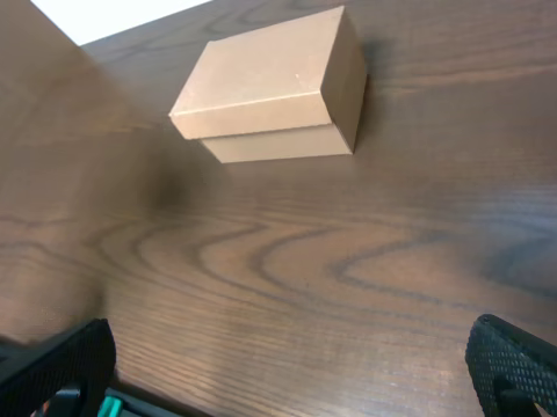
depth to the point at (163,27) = 0.852 m
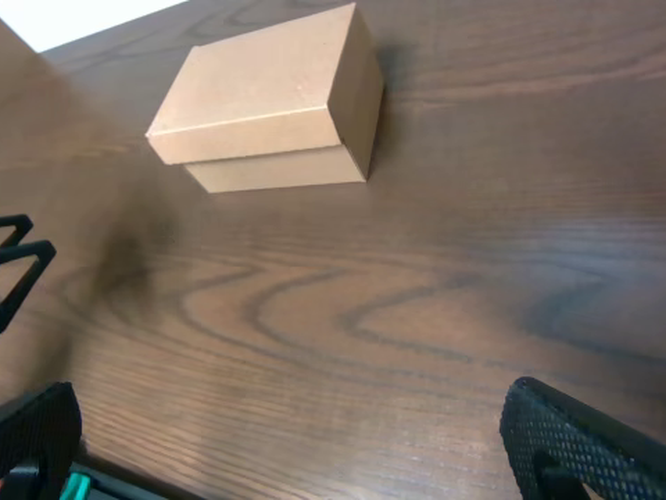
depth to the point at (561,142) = 0.383 m
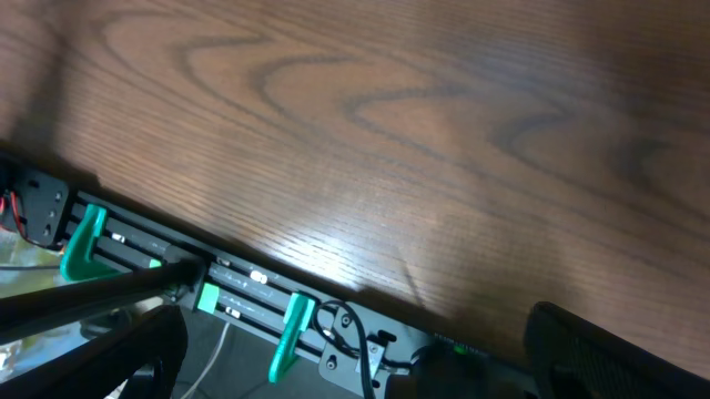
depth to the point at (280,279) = 0.319 m
